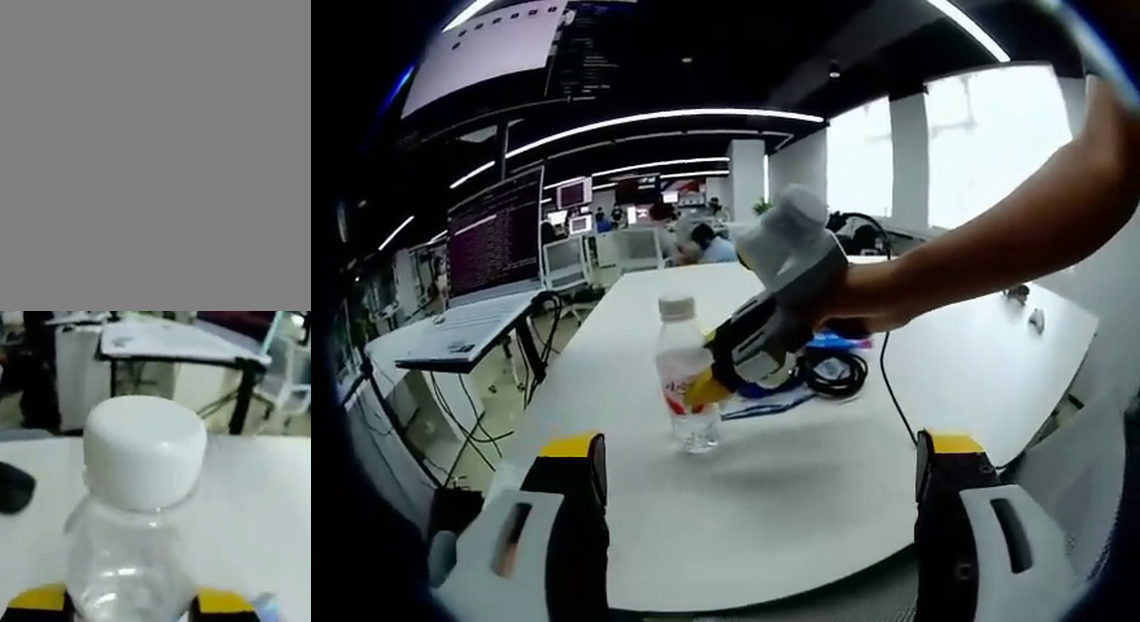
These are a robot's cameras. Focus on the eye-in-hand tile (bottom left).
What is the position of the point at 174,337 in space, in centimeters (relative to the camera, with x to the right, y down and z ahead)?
(3.9, -23.5, 43.8)

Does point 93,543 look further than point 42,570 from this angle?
No

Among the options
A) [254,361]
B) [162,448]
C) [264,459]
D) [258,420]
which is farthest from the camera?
[258,420]

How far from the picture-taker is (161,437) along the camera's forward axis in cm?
6.2

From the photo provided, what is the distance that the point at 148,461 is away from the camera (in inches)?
2.40

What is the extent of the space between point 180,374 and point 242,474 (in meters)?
1.516

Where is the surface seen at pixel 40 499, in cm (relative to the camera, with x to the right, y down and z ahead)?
(-13.0, 3.7, 27.5)

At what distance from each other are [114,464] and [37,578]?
0.620 ft

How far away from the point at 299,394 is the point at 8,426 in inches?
82.40

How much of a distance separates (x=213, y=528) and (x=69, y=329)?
5.156ft

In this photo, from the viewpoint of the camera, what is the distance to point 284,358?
1574 mm

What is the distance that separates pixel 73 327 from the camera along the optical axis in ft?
4.609

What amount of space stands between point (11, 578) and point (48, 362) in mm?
1703

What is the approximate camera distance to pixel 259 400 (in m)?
1.878

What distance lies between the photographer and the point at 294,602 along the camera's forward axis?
0.202 m

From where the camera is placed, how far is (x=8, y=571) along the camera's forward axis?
7.64 inches

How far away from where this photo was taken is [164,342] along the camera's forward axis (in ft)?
1.254

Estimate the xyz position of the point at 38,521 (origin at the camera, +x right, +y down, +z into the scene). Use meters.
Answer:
(-0.120, 0.057, 0.249)

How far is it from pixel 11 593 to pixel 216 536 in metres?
0.207

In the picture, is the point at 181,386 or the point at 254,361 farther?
the point at 181,386

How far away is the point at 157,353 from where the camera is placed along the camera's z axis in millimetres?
336

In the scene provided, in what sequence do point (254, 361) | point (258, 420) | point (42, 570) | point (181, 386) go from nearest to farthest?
point (42, 570) < point (254, 361) < point (181, 386) < point (258, 420)

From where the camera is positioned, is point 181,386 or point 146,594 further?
point 181,386
